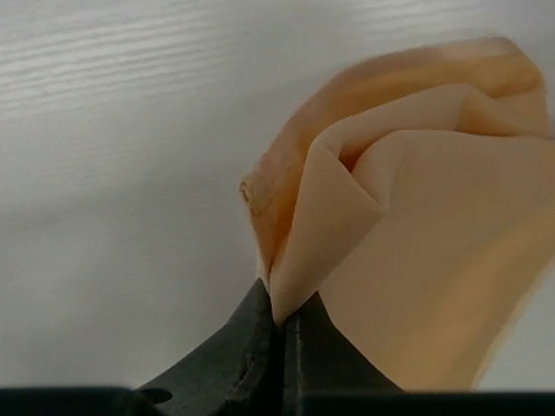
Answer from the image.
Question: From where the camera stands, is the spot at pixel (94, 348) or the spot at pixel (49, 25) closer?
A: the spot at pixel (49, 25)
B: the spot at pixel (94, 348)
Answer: A

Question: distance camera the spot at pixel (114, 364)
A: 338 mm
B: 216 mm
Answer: A

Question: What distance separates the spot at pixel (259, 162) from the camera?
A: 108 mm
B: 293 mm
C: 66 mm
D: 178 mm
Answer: B

